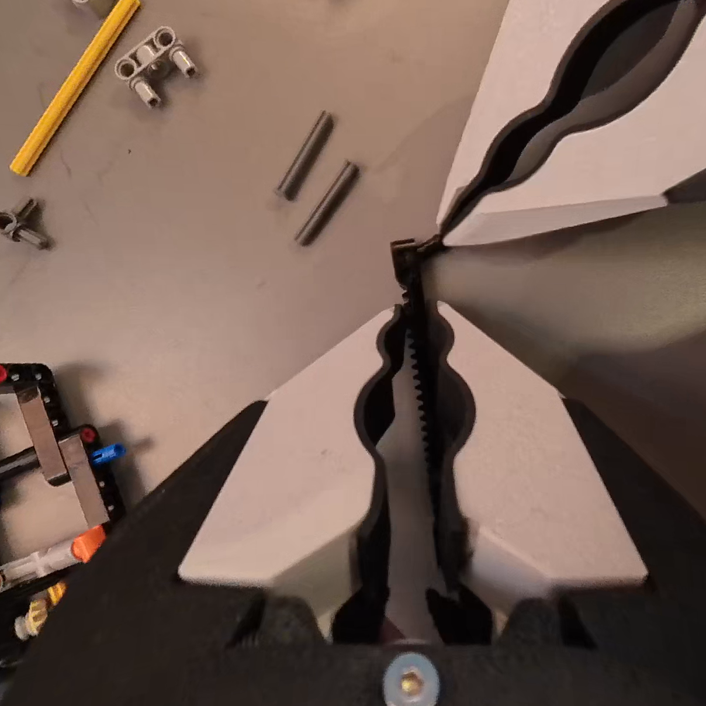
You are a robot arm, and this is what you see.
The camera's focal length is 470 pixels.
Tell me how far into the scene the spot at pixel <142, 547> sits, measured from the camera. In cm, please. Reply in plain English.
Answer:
Looking through the camera, the spot at pixel <142, 547> is about 7.2 cm away.
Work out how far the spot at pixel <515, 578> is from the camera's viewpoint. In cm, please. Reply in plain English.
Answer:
The spot at pixel <515, 578> lies at roughly 6.2 cm from the camera.
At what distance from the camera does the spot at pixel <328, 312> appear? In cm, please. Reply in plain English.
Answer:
Seen from the camera, the spot at pixel <328, 312> lies at a depth of 15.9 cm.
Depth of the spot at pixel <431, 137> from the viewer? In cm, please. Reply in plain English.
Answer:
The spot at pixel <431, 137> lies at roughly 15.5 cm from the camera.
